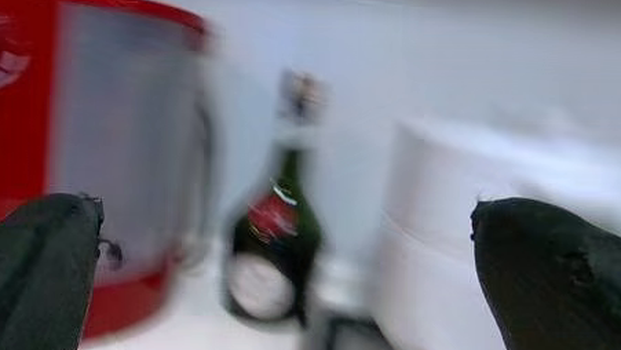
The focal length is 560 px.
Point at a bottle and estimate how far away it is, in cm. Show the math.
Pixel: (277, 233)
Edges: (259, 320), (310, 76)
Span in pixels = √((310 - 259)² + (320 - 76)²) = 249 px
Real span ≈ 23.3 cm
Depth = focal length × real span / span in pixels = 560 × 23.3 / 249 = 52.4 cm
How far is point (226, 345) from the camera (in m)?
0.485
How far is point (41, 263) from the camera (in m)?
0.073
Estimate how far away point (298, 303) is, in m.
0.523
